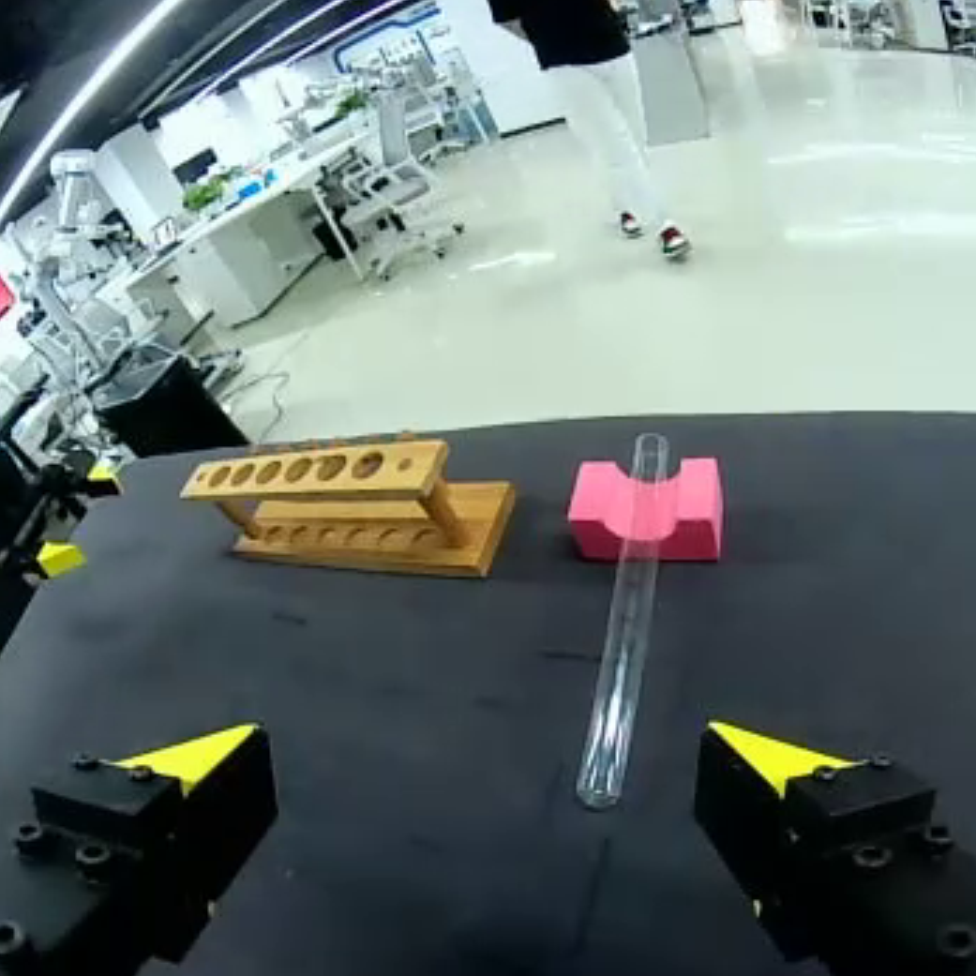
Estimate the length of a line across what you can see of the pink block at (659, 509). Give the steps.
Real span ≈ 8.0 cm
Edge pixels: (569, 509), (721, 509)
Span in pixels = 721 - 569 = 152 px
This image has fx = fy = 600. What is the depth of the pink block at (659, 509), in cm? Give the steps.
Depth = focal length * real span / span in pixels = 600 * 8.0 / 152 = 31.6 cm
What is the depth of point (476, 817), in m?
0.267
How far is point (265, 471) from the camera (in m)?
0.387
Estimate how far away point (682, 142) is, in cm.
301.7
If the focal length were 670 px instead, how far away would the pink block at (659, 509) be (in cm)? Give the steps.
Depth = focal length * real span / span in pixels = 670 * 8.0 / 152 = 35.3 cm
